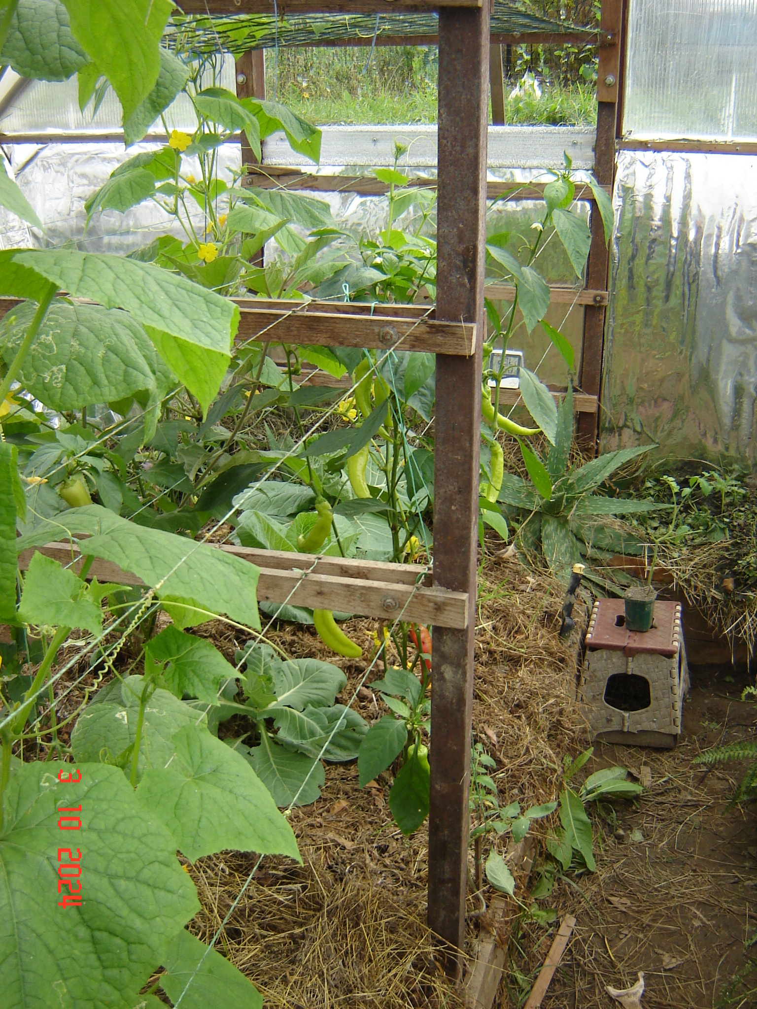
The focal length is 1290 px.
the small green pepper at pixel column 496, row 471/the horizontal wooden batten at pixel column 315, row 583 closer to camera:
The horizontal wooden batten.
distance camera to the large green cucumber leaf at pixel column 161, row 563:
115 centimetres.
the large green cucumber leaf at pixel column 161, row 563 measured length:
21 centimetres.
